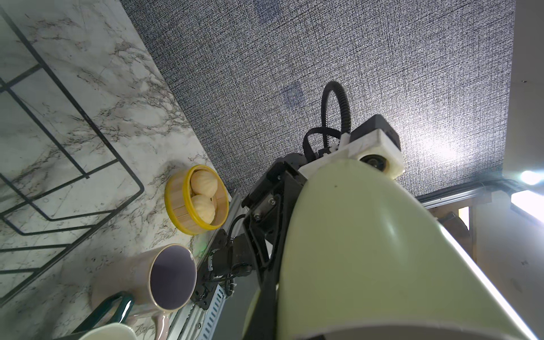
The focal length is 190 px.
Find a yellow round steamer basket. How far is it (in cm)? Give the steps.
Location: (184, 216)
Endpoints: (186, 170), (206, 231)
Apparent size = sqrt((206 - 186)^2 + (231 - 170)^2) = 64 px
Physical size ≈ 14.1 cm
Distance = focal length * physical size / apparent size = 190 * 14.1 / 64 = 41.9 cm
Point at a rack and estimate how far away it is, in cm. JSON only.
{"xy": [80, 177], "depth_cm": 29.8}
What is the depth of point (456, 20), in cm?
49.7
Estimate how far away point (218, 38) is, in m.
0.567
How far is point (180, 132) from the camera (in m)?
0.542
